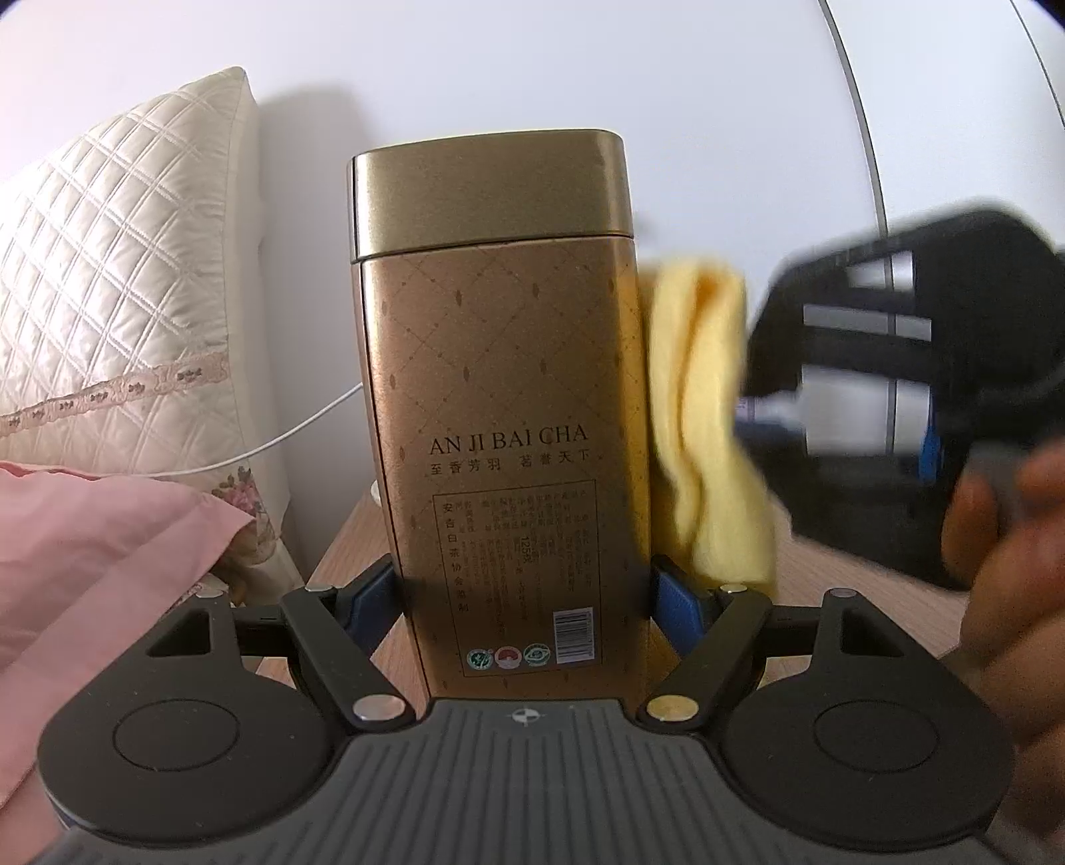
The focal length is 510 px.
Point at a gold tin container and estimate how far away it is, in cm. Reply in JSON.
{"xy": [493, 271], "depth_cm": 10.1}
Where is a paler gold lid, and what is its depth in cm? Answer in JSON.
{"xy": [467, 190], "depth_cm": 9.8}
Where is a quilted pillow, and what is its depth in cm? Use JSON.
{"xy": [134, 337], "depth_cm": 46.7}
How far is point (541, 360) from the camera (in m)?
0.105
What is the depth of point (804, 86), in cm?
63.6
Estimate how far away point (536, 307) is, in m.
0.103
